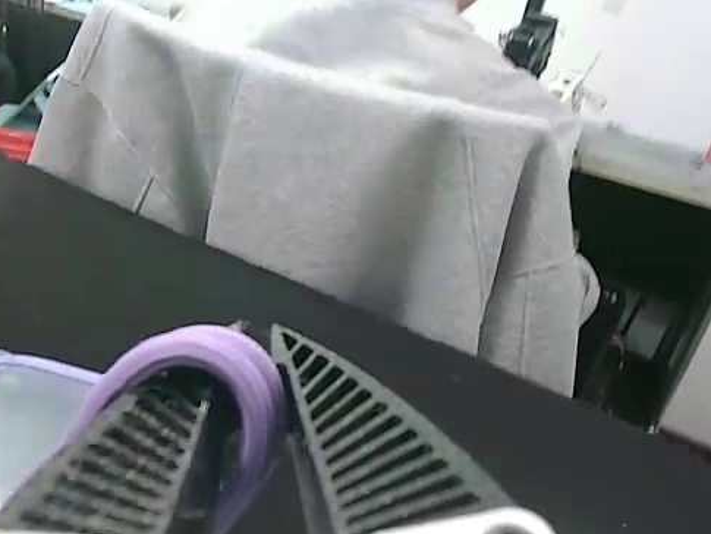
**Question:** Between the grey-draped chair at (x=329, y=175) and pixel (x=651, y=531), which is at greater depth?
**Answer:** grey-draped chair at (x=329, y=175)

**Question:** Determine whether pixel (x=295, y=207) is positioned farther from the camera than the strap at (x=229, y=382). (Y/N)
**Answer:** Y

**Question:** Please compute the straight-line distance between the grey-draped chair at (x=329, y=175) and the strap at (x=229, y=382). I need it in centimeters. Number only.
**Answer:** 44.5

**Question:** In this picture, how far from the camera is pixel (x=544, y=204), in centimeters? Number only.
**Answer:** 54.4

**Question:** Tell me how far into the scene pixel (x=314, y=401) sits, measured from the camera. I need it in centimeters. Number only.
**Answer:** 11.3

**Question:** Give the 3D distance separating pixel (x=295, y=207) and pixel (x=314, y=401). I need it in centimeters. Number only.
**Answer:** 45.8

